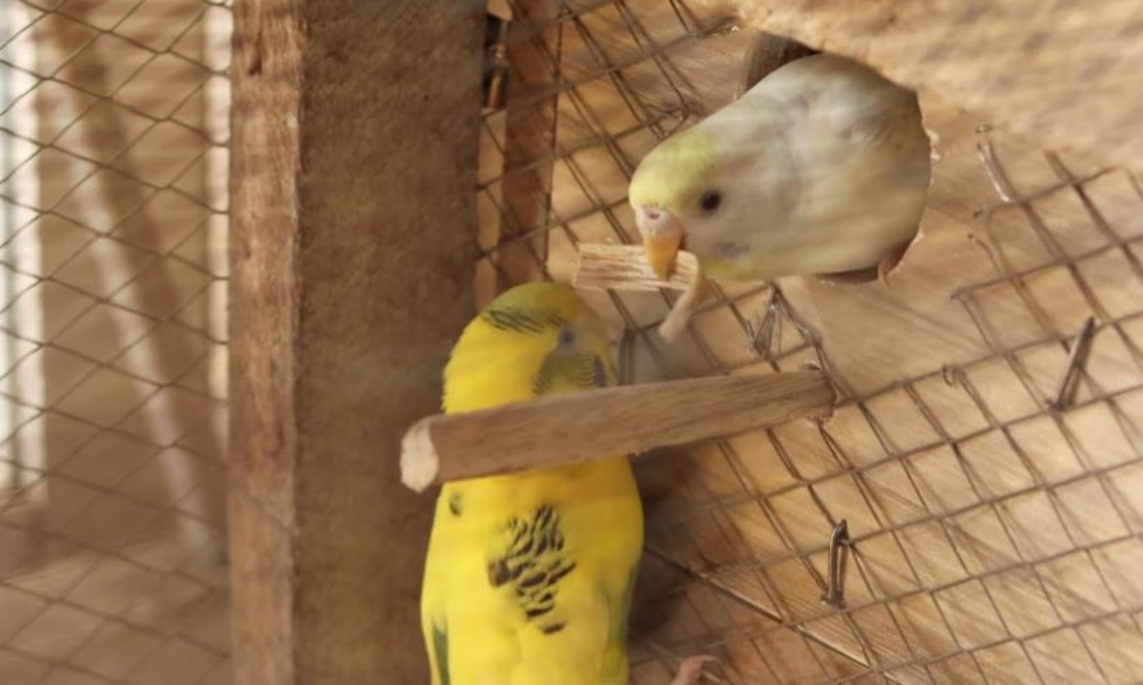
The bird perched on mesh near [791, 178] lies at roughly 16.4 inches from the camera.
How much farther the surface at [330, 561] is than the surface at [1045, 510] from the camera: 4.6 inches.
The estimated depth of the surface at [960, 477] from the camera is 18.6 inches.
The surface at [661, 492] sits 22.1 inches from the camera.
